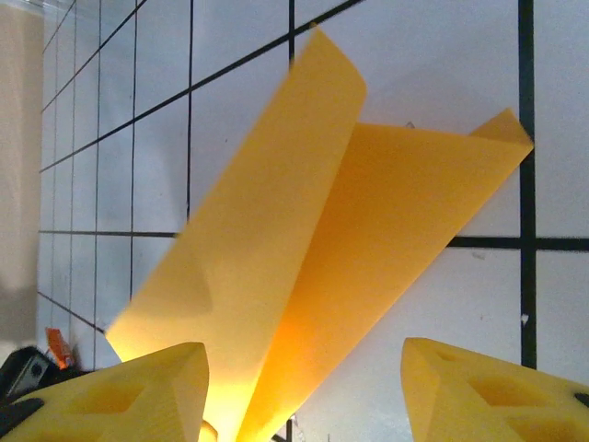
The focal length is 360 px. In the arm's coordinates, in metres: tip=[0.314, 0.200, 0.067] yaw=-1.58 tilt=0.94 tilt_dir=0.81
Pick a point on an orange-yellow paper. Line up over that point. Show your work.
Orange-yellow paper: at (409, 186)
Spot straight below the gripper: (409, 329)
Offset right in the picture ≈ 0.009 m
Offset up in the picture ≈ 0.050 m
Picture right, in the arm's axes = (cos(yaw), sin(yaw)) = (cos(-1.58), sin(-1.58)) = (-0.009, -1.000)
Picture up, in the arm's axes = (-sin(yaw), cos(yaw)) = (1.000, -0.009)
Move = offset right · picture right + offset up · picture up = 0.009 · (-0.009, -1.000) + 0.050 · (1.000, -0.009) = (0.050, -0.009) m
New position = tip + move = (0.314, 0.200) + (0.050, -0.009) = (0.364, 0.191) m
Length of the move = √(0.050² + (-0.009)²) = 0.051 m
Lined up before the move (within 0.02 m)? 0.051 ≥ 0.02, so no
